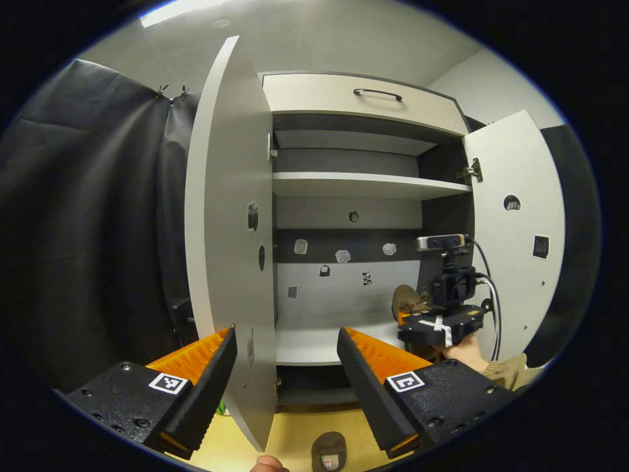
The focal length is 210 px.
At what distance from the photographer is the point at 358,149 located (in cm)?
62.7

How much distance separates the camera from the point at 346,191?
1.747ft

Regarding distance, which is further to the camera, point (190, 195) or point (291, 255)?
point (291, 255)

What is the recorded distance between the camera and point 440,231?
55.7 centimetres

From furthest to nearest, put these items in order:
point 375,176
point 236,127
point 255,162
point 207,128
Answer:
point 375,176 > point 255,162 > point 236,127 > point 207,128

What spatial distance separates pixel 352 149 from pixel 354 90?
268mm

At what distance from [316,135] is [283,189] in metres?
0.197

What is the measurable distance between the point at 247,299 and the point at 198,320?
90mm

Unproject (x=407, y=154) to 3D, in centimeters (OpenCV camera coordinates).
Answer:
(33.1, -31.6, 62.6)

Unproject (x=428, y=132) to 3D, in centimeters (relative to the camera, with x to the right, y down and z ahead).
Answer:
(29.7, -29.2, 41.0)

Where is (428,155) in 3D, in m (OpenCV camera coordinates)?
(0.384, -0.295, 0.571)

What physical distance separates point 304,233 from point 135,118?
2.660 ft

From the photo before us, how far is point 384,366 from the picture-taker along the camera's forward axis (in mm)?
87

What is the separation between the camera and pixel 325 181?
0.407m

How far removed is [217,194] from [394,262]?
65.0 cm

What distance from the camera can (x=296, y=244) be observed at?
2.164ft

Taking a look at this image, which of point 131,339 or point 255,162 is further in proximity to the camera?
point 131,339

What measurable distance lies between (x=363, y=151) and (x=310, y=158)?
180mm

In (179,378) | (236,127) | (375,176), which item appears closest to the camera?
(179,378)

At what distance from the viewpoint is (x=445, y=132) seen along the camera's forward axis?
15.51 inches

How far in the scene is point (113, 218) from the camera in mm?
422

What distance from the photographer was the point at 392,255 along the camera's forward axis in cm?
66.8

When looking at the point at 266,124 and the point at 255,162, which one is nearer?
the point at 255,162
